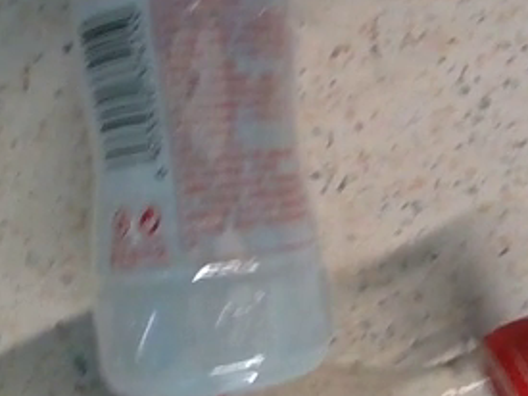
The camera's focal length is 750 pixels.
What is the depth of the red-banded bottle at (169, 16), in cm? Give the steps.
Real size ≈ 4.8 cm
Endpoints: (78, 26), (284, 5)
Size in the image = √((284 − 78)² + (26 − 5)²) = 207 px
Depth = focal length × real size / size in the image = 750 × 4.8 / 207 = 17.4 cm
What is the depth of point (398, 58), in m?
0.221
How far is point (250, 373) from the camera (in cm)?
16.0
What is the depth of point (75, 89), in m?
0.217
